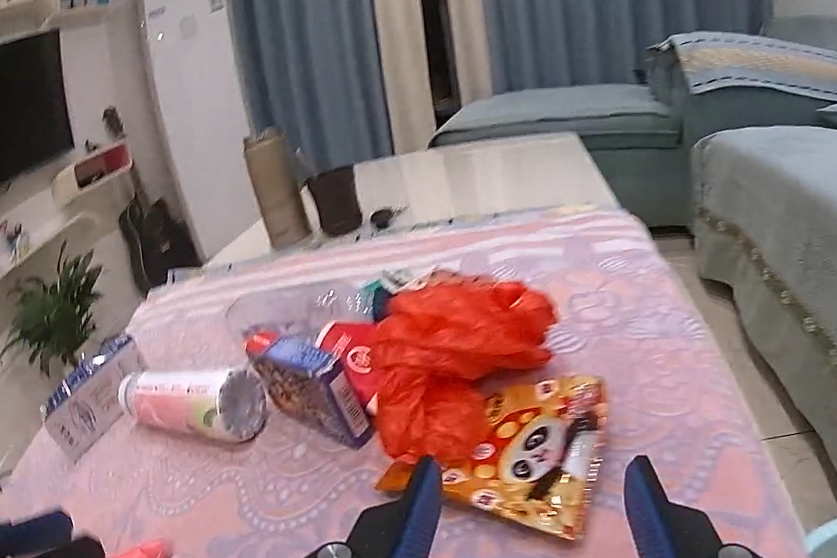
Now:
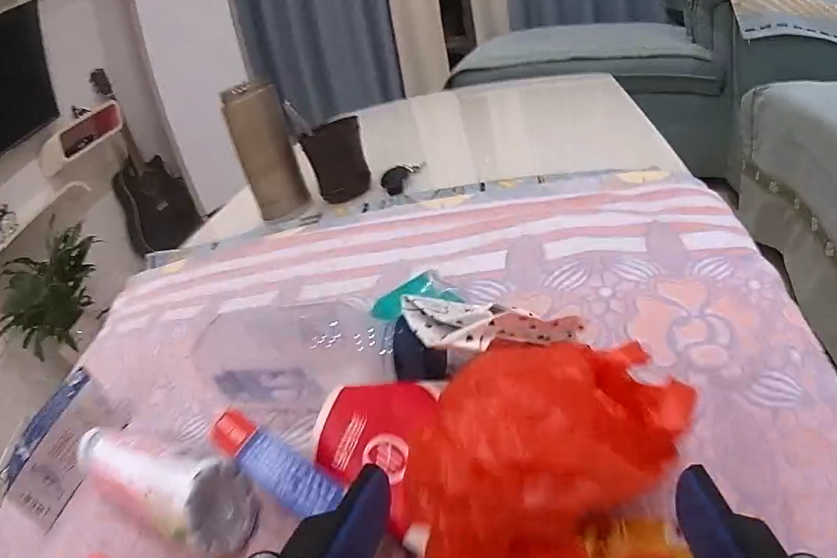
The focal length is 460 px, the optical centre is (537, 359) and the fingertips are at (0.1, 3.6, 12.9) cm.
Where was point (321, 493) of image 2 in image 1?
[318, 359]
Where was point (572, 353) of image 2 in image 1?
[482, 283]
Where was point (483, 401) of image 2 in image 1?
[417, 302]
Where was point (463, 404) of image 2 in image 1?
[404, 304]
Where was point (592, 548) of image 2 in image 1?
[491, 410]
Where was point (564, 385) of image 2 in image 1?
[472, 295]
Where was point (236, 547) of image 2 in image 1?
[247, 436]
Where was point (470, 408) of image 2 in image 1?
[408, 306]
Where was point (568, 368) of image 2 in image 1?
[477, 287]
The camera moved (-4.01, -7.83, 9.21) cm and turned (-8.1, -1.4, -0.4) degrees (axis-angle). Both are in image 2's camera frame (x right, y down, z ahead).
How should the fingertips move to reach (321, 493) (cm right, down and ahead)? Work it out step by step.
Same point in image 1: (318, 359)
Lens distortion: too large to triangulate
Depth by eye ≈ 13.5 cm
Right of the camera ≈ -7.2 cm
Down from the camera ≈ 4.4 cm
From the fingertips = (right, down, depth) − fingertips = (-7.2, 4.4, 13.5) − (0.1, 3.6, 12.9) = (-7.3, 0.8, 0.6) cm
Would the fingertips close on that exact spot? no
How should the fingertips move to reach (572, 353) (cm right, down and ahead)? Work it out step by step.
Same point in image 1: (482, 283)
Lens distortion: small
With the camera's turn undone = (482, 283) rotated by (8.1, 1.4, 0.4) degrees = (492, 214)
Shift in y = 214 − 353 = -139 px
Pixels from centre = 214 − 359 = -145 px
Depth = (focal length × move down − pixels from centre × move ahead) ÷ shift = (460 × (-7.83) − (-145) × 9.21) ÷ (-139) = (-3601.8 − (-1335.45)) ÷ (-139) = -2266.35 ÷ (-139) = 16.3 cm
Right of the camera = (x − centre x) × depth ÷ focal length = (572 − 537) × 16.3 ÷ 460 = 1.2 cm
Down from the camera = (y − centre y) × depth ÷ focal length = (353 − 359) × 16.3 ÷ 460 = -0.2 cm
From the fingertips = (right, down, depth) − fingertips = (1.2, -0.2, 16.3) − (0.1, 3.6, 12.9) = (1.1, -3.8, 3.4) cm
Would the fingertips close on that exact spot? no
